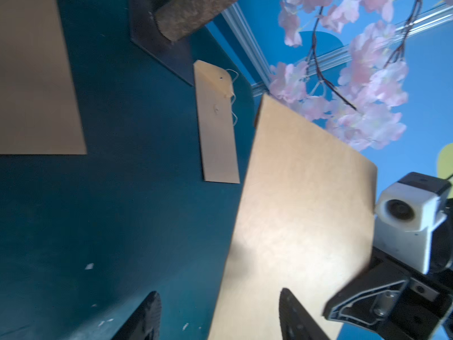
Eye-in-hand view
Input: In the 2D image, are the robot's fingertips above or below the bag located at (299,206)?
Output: In the 2D image, the robot's fingertips are below the bag located at (299,206).
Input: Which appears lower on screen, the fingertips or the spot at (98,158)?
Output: In the 2D image, the fingertips appear lower than the spot at (98,158).
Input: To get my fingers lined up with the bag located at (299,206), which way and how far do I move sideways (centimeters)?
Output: The horizontal offset in the image from the tool tip to the bag located at (299,206) is 5.2 cm to the right.
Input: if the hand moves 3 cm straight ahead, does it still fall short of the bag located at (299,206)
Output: yes
